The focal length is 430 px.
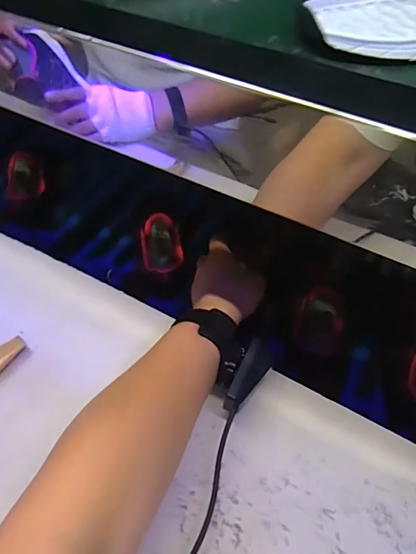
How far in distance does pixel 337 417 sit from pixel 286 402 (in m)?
0.05

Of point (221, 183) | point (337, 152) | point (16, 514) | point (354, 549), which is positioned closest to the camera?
point (16, 514)

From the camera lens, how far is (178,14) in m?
0.31

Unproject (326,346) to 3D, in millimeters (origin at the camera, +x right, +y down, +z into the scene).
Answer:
(140, 81, 496)

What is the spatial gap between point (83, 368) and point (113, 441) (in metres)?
0.25

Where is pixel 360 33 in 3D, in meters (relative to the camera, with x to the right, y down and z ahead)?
(0.104, -0.165, 0.279)

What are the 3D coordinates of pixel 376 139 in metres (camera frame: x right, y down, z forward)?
(0.188, -0.153, 0.462)

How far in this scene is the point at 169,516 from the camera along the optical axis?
385 millimetres

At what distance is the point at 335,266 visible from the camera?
0.55m

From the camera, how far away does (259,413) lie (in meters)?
0.43

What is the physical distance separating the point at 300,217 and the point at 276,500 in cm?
29.5

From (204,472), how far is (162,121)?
588mm

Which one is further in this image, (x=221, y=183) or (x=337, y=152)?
(x=221, y=183)

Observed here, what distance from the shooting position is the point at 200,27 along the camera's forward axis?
297 millimetres

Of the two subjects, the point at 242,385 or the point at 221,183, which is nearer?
the point at 242,385

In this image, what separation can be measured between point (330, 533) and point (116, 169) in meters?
0.64

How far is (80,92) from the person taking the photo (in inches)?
24.51

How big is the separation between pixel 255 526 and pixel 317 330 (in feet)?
0.71

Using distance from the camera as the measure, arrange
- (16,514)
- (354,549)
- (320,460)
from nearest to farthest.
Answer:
(16,514) → (354,549) → (320,460)

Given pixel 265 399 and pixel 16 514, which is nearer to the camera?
pixel 16 514

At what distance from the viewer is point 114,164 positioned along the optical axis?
0.78 metres

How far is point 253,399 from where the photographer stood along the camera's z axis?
440mm

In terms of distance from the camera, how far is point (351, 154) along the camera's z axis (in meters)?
0.47
